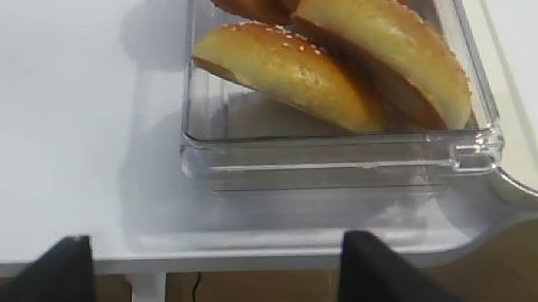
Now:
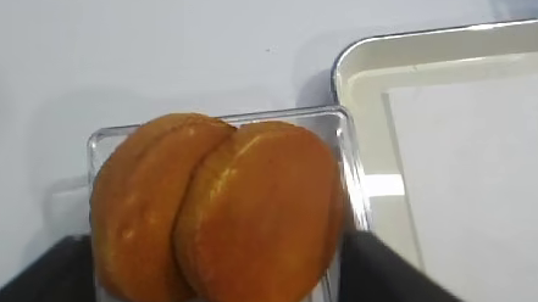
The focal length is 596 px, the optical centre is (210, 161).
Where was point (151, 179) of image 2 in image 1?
out of view
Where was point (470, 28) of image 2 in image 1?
out of view
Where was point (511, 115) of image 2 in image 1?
out of view
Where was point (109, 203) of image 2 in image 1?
out of view
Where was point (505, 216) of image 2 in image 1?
out of view
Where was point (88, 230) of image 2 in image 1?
[182, 0]
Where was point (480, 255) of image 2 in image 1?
out of view
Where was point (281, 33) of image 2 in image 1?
out of view
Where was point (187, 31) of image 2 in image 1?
out of view
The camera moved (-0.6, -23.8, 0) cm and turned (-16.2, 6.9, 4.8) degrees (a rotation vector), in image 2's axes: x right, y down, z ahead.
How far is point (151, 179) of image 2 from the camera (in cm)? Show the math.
In image 1: out of view, so can't triangulate
Depth ≈ 25.5 cm
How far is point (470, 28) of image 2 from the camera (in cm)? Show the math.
In image 1: out of view, so can't triangulate
Depth ≈ 34.2 cm
